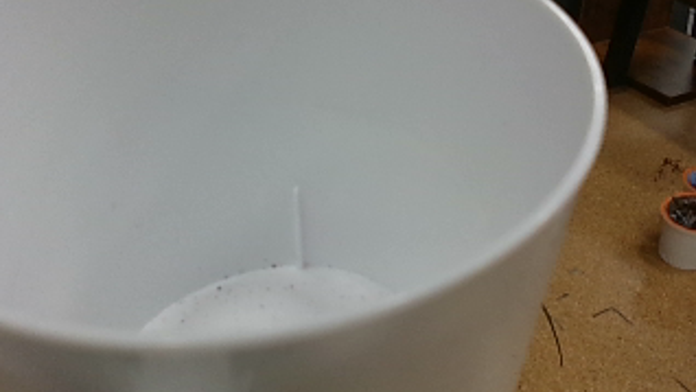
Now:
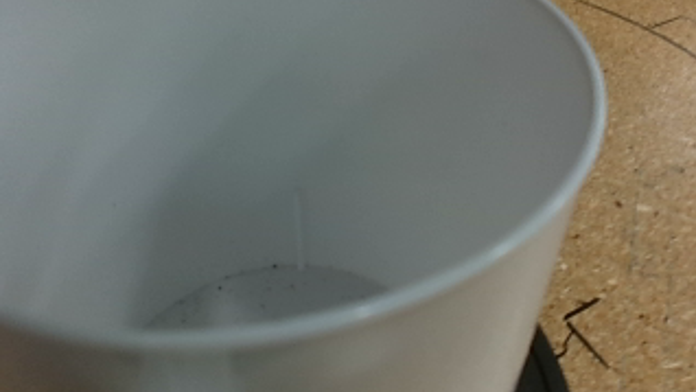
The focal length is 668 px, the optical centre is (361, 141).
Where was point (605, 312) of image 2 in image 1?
out of view
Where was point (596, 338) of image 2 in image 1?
out of view
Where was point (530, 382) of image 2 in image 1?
out of view
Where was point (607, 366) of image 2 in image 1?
out of view
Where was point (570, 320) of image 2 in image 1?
out of view
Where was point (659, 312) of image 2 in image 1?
out of view
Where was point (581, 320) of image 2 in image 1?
out of view
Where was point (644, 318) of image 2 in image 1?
out of view
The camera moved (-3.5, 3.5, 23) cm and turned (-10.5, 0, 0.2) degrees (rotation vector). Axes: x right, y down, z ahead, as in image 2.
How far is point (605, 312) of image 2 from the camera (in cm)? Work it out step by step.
In image 1: out of view, so can't triangulate
Depth ~ 19.8 cm
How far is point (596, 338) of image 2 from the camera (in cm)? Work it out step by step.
In image 1: out of view, so can't triangulate
Depth ~ 19.1 cm
